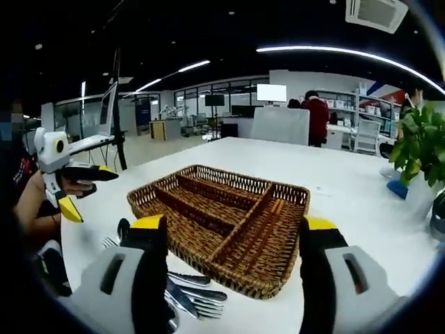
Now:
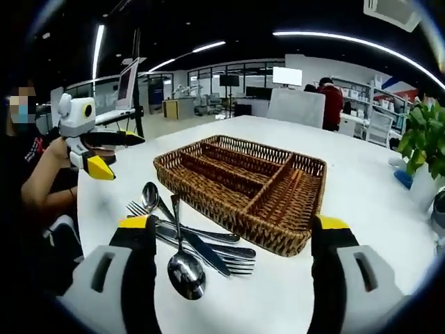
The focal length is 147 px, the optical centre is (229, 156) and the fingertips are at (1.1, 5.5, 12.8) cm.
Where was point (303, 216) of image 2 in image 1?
[282, 254]
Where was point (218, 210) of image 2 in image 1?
[186, 253]
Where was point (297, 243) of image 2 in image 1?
[268, 291]
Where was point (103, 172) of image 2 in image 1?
[72, 215]
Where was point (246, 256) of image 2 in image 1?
[216, 299]
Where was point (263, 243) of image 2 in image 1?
[233, 287]
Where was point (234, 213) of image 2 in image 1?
[200, 260]
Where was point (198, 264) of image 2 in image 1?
[169, 304]
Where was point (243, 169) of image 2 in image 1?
[219, 203]
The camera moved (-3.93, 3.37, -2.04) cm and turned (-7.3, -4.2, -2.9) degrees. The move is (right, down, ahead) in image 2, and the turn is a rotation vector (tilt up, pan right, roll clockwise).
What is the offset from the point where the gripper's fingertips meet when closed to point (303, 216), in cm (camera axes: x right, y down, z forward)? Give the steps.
Same point in image 1: (282, 254)
Lens distortion: too large to triangulate
Depth: about 22.5 cm
Right of the camera: about 13.2 cm
Down from the camera: about 10.8 cm
From the fingertips = (right, down, depth) - fingertips = (13.2, 10.8, 22.5) - (1.1, 5.5, 12.8) = (12.1, 5.3, 9.7) cm
Would the fingertips close on that exact spot? no
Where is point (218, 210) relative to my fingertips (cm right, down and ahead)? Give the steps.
Same point in image 1: (186, 253)
Lens distortion: too large to triangulate
Depth: about 21.3 cm
Right of the camera: about -1.7 cm
Down from the camera: about 8.3 cm
From the fingertips = (right, down, depth) - fingertips = (-1.7, 8.3, 21.3) - (1.1, 5.5, 12.8) = (-2.8, 2.8, 8.5) cm
Would the fingertips close on that exact spot? no
